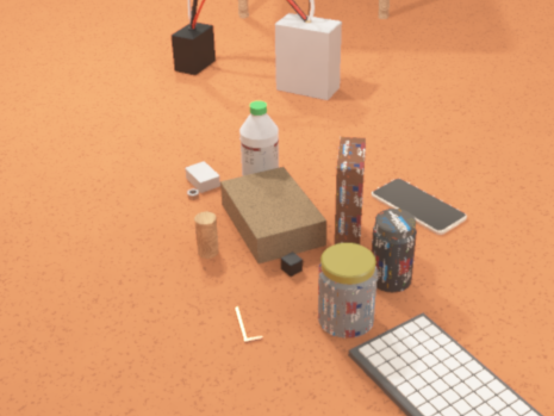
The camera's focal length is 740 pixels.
Comparing the cylinder located at (206, 235) and the block located at (203, 177), the smaller distance from the camera belongs to the cylinder.
Between the surface at (205, 32) and the phone located at (419, 205), the one that comes first in depth is the phone located at (419, 205).
The distance separating the surface at (485, 323) and the surface at (487, 212) is roughly 27 cm.
